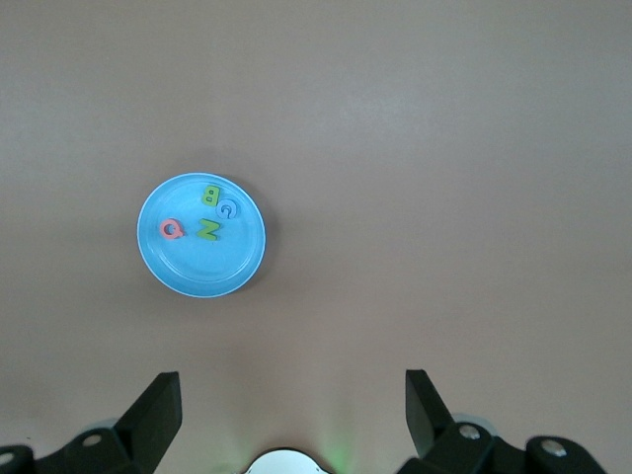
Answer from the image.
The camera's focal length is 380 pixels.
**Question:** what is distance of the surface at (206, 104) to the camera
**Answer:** 575 millimeters

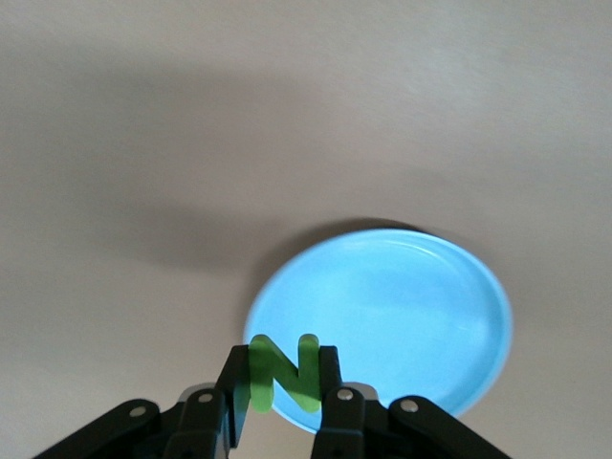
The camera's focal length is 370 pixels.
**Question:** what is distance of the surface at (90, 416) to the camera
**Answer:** 334 millimeters

